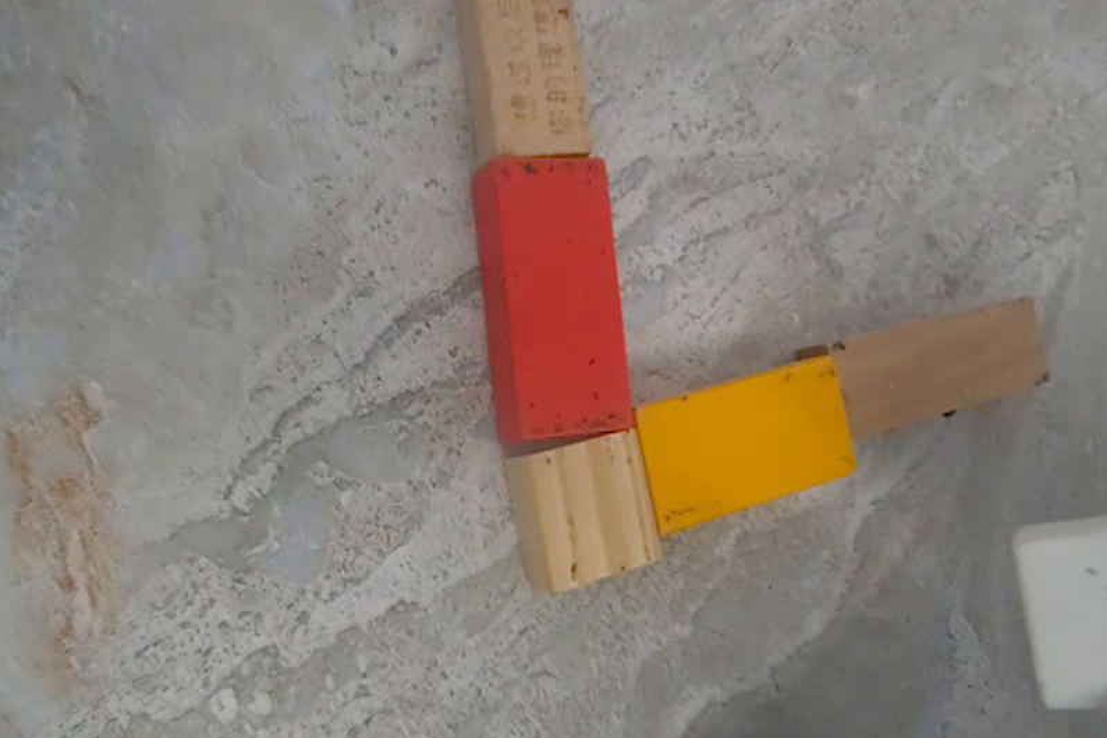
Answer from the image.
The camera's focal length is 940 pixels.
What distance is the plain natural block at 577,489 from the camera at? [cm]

21.3

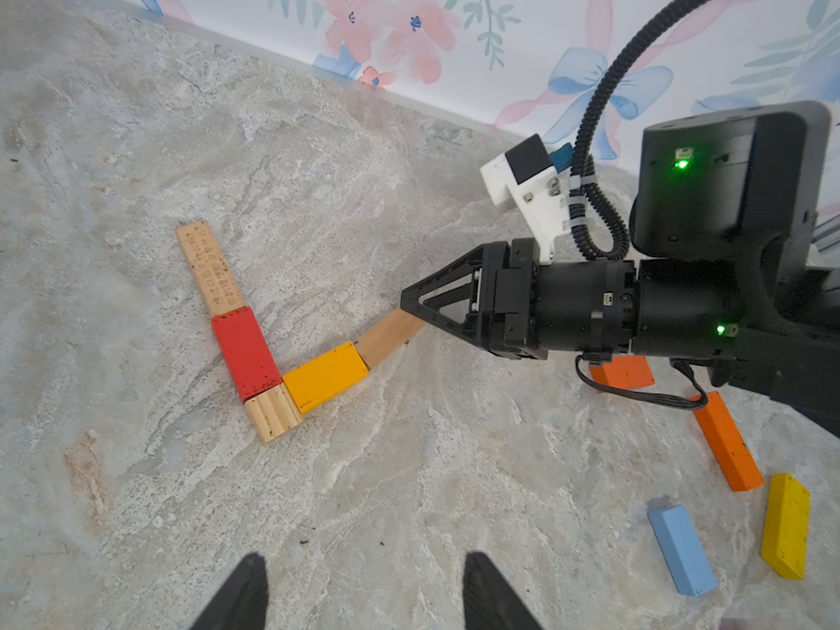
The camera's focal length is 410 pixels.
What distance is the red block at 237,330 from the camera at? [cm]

28.9

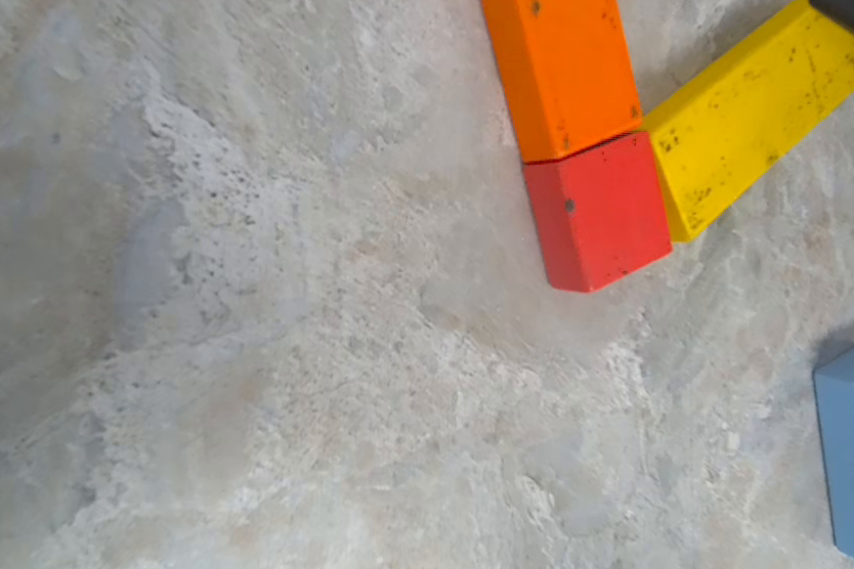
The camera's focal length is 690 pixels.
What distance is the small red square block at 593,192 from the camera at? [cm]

16.1

